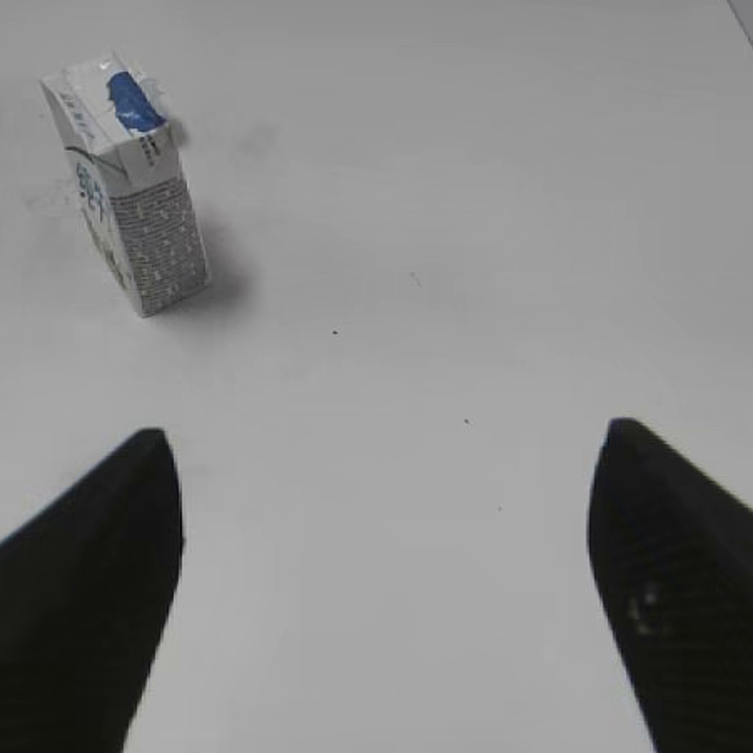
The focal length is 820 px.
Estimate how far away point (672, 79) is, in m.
0.53
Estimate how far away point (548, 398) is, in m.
0.38
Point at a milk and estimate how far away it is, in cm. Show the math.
Position in the image: (131, 186)
Endpoints: (94, 63), (172, 304)
Size in the image = sqrt((172 - 94)^2 + (304 - 63)^2) = 253 px
Physical size: about 11.5 cm
Distance = focal length * physical size / size in the image = 820 * 11.5 / 253 = 37.3 cm
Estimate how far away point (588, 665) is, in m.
0.30
